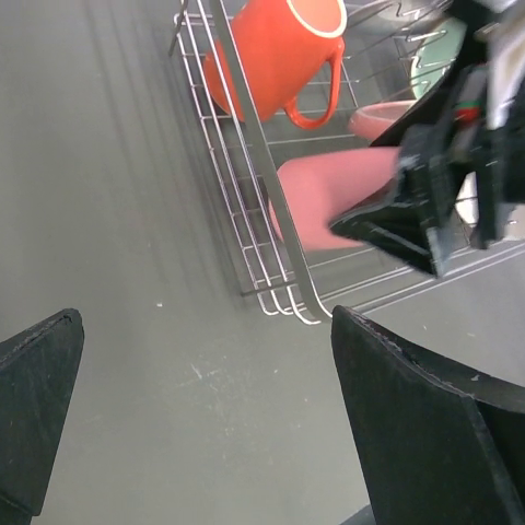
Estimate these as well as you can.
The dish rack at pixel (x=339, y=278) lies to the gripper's right.
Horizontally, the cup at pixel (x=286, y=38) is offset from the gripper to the right.
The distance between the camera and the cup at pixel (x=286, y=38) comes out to 302mm.
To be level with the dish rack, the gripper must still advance 183mm.
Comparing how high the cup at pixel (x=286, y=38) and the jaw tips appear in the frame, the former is higher.
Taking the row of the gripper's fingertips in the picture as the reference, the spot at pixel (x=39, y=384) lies below it.
